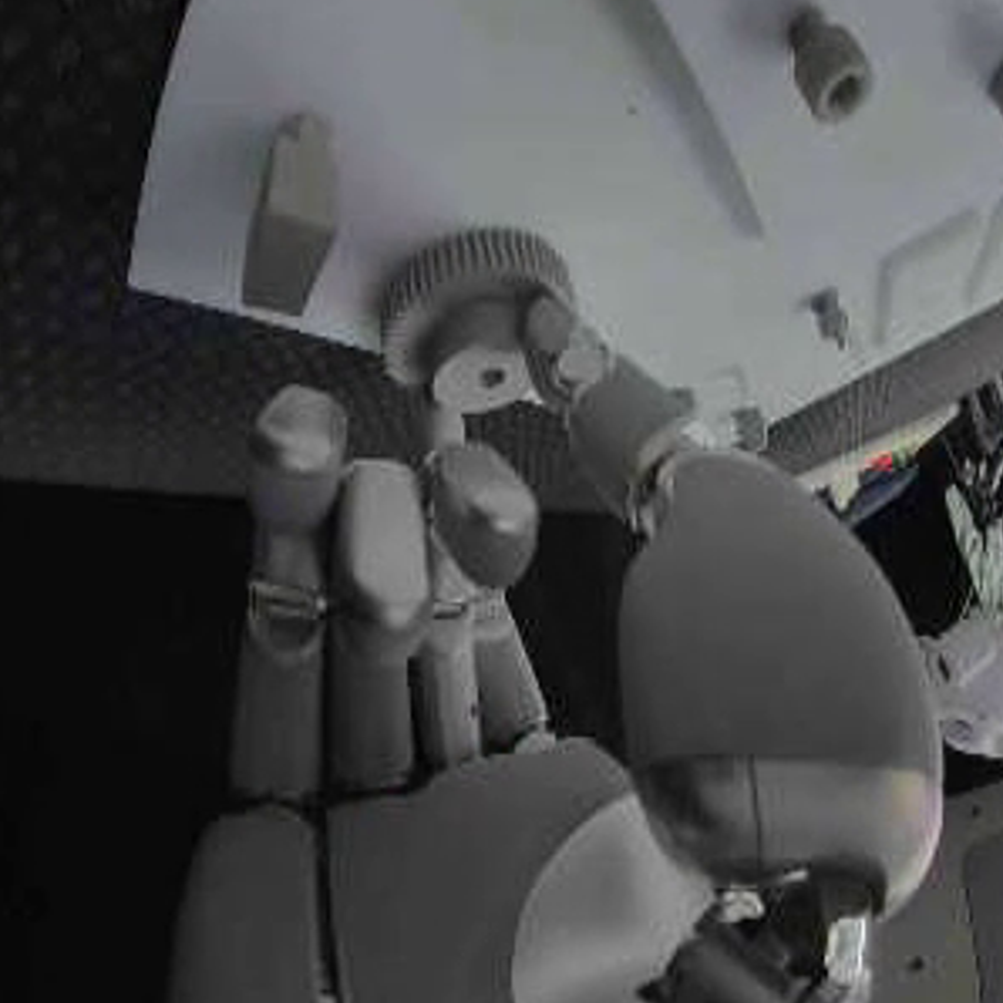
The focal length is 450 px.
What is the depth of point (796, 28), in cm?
5.9
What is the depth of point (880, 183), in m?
0.11
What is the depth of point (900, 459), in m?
1.45
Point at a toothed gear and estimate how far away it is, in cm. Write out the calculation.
Location: (509, 267)
Edges: (386, 340), (549, 246)
Size in pixels = √((549 - 386)² + (340 - 246)²) = 188 px
Real size ≈ 4.9 cm
Distance from the camera = focal length · real size / size in pixels = 450 · 4.9 / 188 = 11.7 cm
